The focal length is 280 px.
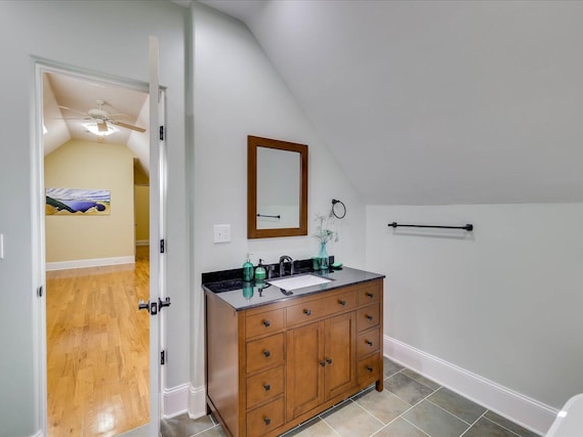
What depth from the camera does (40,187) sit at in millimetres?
1514

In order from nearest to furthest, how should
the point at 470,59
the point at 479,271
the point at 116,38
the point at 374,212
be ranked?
the point at 470,59, the point at 116,38, the point at 479,271, the point at 374,212

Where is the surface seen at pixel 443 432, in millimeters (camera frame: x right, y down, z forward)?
(899, 1273, 1695)

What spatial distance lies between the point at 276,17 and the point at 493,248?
211cm

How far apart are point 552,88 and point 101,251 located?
728cm

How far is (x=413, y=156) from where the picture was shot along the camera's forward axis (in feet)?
6.59

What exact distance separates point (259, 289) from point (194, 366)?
0.70m

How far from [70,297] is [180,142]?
372 cm

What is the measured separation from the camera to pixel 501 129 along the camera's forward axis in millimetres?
1536

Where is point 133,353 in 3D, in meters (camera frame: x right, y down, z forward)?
(-1.47, 1.26, 2.58)

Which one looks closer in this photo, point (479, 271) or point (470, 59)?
point (470, 59)

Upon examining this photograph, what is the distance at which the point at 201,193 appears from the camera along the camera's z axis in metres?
1.82

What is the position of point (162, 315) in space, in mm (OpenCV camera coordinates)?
(-841, 631, 1805)

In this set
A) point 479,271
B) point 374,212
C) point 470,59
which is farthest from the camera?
point 374,212

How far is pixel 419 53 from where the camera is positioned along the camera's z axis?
149cm

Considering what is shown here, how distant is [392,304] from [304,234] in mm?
1082

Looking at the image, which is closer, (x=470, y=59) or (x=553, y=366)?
(x=470, y=59)

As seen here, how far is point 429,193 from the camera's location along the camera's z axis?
86.4 inches

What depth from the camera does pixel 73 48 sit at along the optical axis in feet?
4.99

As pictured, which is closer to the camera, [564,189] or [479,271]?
[564,189]

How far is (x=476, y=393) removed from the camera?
6.52ft

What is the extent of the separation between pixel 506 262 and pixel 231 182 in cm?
191

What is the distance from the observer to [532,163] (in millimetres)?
1578
